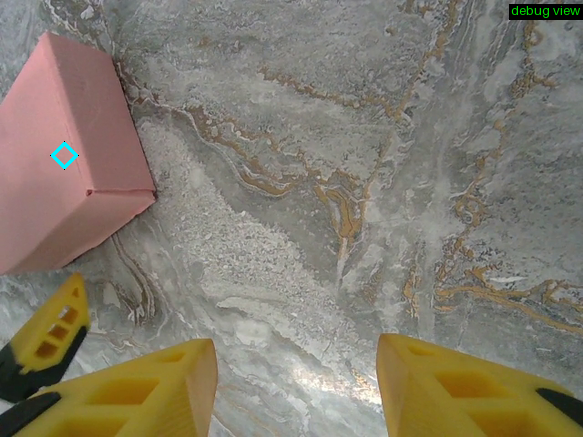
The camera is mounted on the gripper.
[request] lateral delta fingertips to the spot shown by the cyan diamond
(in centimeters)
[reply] left 12.9 centimetres
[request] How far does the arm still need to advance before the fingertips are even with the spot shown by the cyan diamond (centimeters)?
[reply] 12.6 centimetres
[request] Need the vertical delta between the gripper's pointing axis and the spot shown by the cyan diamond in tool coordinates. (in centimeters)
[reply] up 2.0 centimetres
